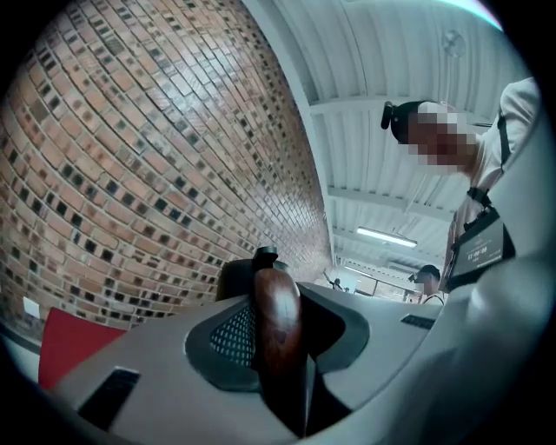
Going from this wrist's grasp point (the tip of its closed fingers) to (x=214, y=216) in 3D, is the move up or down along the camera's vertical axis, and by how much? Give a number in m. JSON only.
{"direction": "up", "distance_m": 0.058}

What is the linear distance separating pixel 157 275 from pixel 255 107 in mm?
1098

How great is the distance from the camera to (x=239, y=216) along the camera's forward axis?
813mm

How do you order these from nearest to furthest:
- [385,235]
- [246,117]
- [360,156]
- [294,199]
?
[246,117] < [294,199] < [360,156] < [385,235]

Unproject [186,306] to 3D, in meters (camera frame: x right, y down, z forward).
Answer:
(-0.522, 0.532, 0.610)

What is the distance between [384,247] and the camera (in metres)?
2.992

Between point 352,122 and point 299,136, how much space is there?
79.8 cm

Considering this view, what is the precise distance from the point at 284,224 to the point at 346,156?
1.447 m

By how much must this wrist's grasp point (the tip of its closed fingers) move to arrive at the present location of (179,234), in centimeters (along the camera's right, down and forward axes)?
(-45.2, 2.5, 42.9)

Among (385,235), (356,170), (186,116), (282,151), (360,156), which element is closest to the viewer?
(186,116)

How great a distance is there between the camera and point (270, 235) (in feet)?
3.718

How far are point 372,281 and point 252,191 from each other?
6.603m

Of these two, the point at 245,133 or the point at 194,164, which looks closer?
the point at 194,164

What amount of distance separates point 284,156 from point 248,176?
16.89 inches

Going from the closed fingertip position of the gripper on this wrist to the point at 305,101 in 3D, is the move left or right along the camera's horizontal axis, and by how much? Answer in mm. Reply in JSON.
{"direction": "right", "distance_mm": 320}

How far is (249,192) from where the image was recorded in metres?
0.834

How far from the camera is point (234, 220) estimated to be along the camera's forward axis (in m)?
0.792

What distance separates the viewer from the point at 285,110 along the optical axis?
0.903 m

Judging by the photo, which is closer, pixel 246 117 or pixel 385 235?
pixel 246 117

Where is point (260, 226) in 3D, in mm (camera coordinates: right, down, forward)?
(-103, 66, 994)

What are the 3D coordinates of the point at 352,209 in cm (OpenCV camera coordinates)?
(178.8, -17.9, 271.9)

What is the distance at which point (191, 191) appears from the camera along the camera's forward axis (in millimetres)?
547

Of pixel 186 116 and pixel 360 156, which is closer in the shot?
pixel 186 116

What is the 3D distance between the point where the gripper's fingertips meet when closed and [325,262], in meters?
4.394

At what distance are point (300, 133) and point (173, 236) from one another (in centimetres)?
132.0

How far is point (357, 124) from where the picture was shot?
1225mm

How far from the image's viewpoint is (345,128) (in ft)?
4.433
